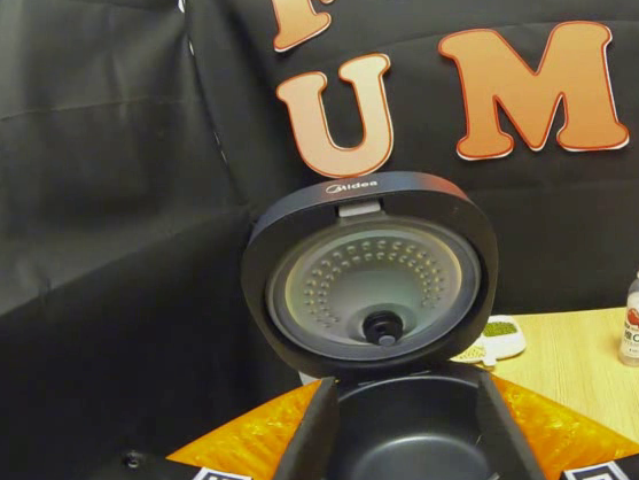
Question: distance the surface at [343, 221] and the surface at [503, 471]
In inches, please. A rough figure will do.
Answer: About 9 inches

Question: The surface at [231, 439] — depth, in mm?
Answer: About 101 millimetres

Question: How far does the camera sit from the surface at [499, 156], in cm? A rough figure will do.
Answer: About 64 centimetres

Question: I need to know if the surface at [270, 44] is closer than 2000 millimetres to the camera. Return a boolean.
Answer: True

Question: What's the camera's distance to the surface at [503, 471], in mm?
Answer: About 86 millimetres

